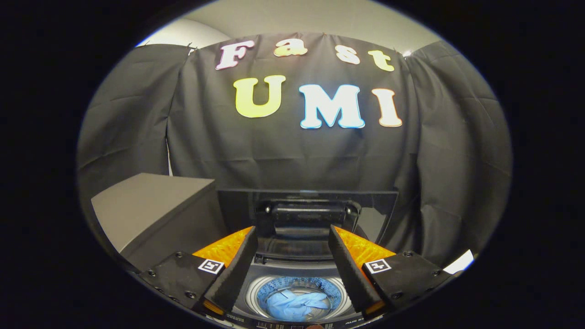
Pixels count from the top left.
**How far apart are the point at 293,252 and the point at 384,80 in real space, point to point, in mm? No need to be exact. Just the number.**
1147

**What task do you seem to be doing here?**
Loading or unloading laundry

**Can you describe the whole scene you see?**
Through a round fisheye view, I see my two gripper fingers, with orange parts and black-and-white square markers, over the opening of a top-loading washing machine with blue fabric at the opening. A grey box-like piece stands to the left. Behind it all hangs a dark curtain with colourful letters spelling 'Fast UMI'.

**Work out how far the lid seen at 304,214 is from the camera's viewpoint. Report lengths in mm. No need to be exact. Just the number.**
243

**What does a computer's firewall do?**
Filters network traffic

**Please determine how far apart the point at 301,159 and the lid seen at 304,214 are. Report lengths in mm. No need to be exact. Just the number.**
592

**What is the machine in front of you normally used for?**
Washing clothes

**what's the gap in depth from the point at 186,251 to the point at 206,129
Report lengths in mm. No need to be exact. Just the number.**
604

